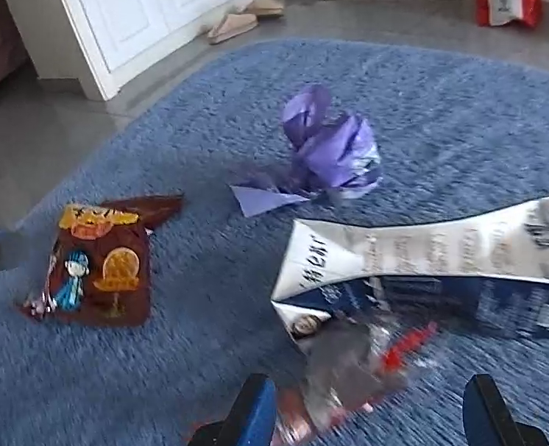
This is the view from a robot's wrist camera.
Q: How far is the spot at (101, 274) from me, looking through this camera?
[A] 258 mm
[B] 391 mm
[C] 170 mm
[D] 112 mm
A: A
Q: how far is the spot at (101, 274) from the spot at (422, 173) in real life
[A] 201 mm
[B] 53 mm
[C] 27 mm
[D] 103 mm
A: A
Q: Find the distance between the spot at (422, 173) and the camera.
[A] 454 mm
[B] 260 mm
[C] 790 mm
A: B
